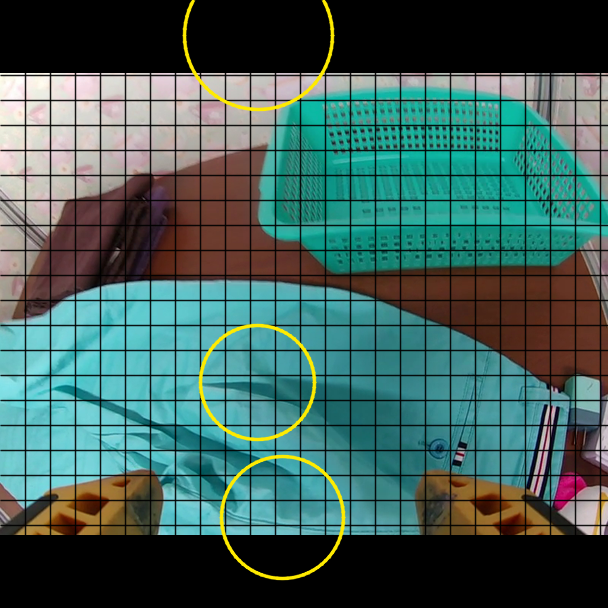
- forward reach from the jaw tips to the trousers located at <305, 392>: 15 cm.
